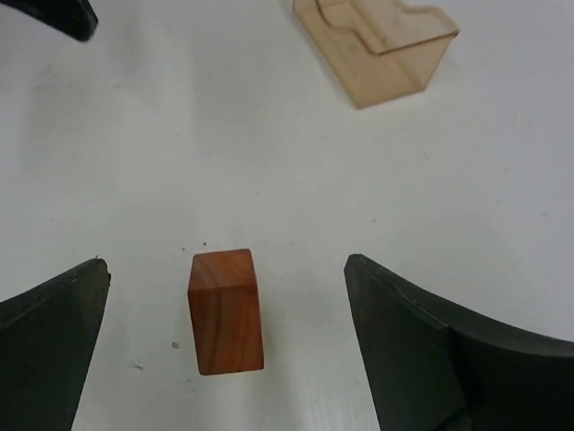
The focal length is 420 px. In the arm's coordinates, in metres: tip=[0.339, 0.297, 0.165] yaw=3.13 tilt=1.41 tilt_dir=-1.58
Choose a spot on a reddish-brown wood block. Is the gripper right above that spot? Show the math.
Reddish-brown wood block: at (223, 299)
Where the gripper would land: (228, 297)
Error right in the picture ≈ -0.002 m
Error up in the picture ≈ 0.000 m
Picture right, in the arm's axes = (cos(yaw), sin(yaw)) = (cos(3.13), sin(3.13)) = (-1.000, 0.012)
Picture up, in the arm's axes = (-sin(yaw), cos(yaw)) = (-0.012, -1.000)
Move = error right * picture right + error up * picture up = -0.002 * (-1.000, 0.012) + 0.000 * (-0.012, -1.000) = (0.002, 0.000) m
New position = tip + move = (0.339, 0.297) + (0.002, 0.000) = (0.341, 0.297) m
Length of the move = sqrt(0.002^2 + 0.000^2) = 0.002 m
Lined up (within 0.02 m)? 0.002 < 0.02, so yes
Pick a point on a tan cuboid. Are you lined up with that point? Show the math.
Tan cuboid: at (360, 0)
Where the gripper would land: (228, 297)
Error right in the picture ≈ 0.135 m
Error up in the picture ≈ 0.355 m
Picture right, in the arm's axes = (cos(yaw), sin(yaw)) = (cos(3.13), sin(3.13)) = (-1.000, 0.012)
Picture up, in the arm's axes = (-sin(yaw), cos(yaw)) = (-0.012, -1.000)
Move = error right * picture right + error up * picture up = 0.135 * (-1.000, 0.012) + 0.355 * (-0.012, -1.000) = (-0.139, -0.353) m
New position = tip + move = (0.339, 0.297) + (-0.139, -0.353) = (0.200, -0.056) m
Length of the move = sqrt((-0.139)^2 + (-0.353)^2) = 0.379 m
Lined up (within 0.02 m)? 0.379 >= 0.02, so no
